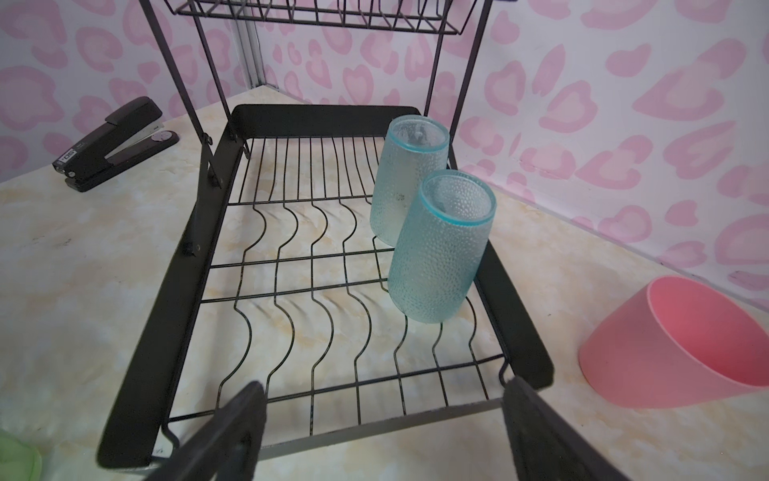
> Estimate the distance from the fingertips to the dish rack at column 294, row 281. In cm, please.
20.3 cm, roughly.
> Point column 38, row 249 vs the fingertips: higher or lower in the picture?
In the picture, point column 38, row 249 appears higher than the fingertips.
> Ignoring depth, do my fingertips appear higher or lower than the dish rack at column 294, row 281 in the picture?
The fingertips are lower in the picture.
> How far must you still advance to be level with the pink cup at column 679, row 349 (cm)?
About 6.5 cm.
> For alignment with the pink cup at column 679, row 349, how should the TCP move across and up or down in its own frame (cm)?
Shift 19.9 cm right and 5.2 cm down.
